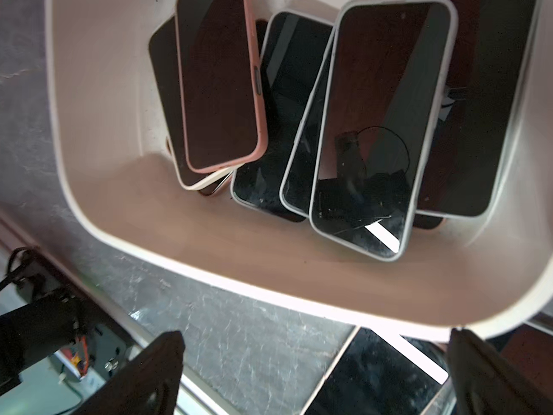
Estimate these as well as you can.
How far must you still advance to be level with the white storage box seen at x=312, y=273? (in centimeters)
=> The remaining forward travel before the fingers are even with the white storage box seen at x=312, y=273 is 9.2 centimeters.
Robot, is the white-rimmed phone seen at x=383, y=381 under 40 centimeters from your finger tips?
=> yes
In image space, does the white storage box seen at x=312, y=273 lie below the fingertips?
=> No.
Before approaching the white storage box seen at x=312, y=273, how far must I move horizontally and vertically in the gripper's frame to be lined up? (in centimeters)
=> To line the gripper up with the white storage box seen at x=312, y=273 in its own frame, it should move 0.1 centimeters left and 5.1 centimeters down.
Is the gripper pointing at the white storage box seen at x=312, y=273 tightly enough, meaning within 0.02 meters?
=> no
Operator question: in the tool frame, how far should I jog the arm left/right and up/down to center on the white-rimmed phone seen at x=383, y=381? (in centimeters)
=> Aligning the claw with the white-rimmed phone seen at x=383, y=381 in the gripper's frame takes 6.0 centimeters right and 15.6 centimeters down.
